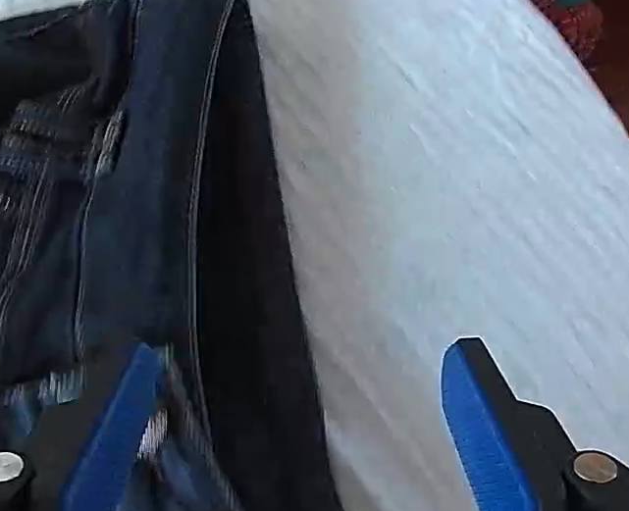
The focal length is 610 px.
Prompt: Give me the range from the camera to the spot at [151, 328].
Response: Roughly 173 mm.

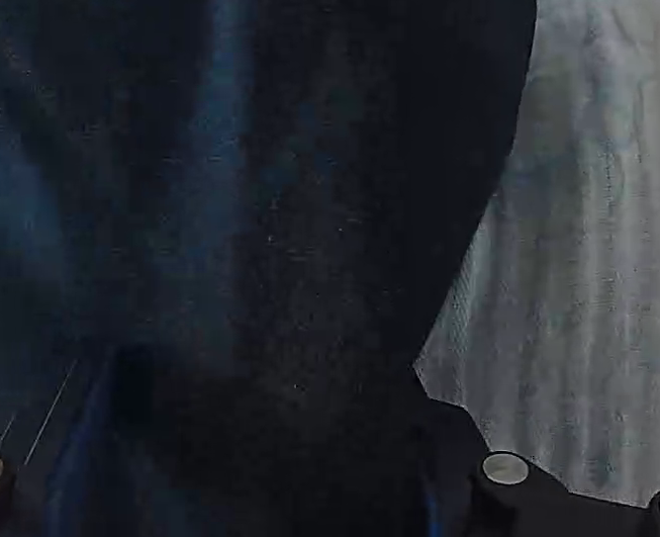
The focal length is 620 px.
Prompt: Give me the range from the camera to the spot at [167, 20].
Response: Roughly 130 mm.

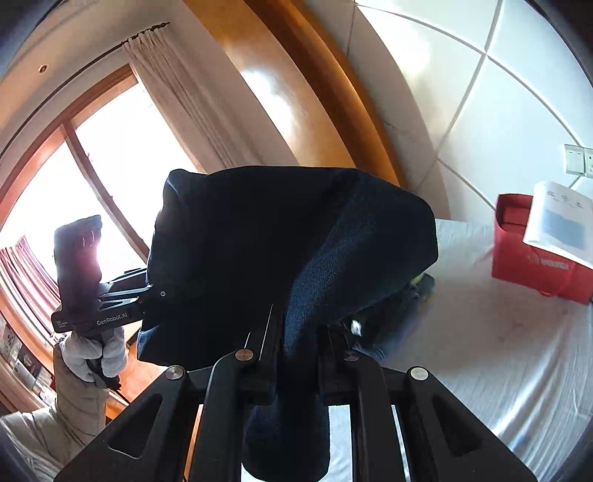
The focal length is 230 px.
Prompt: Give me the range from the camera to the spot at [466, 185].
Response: Roughly 578 mm.

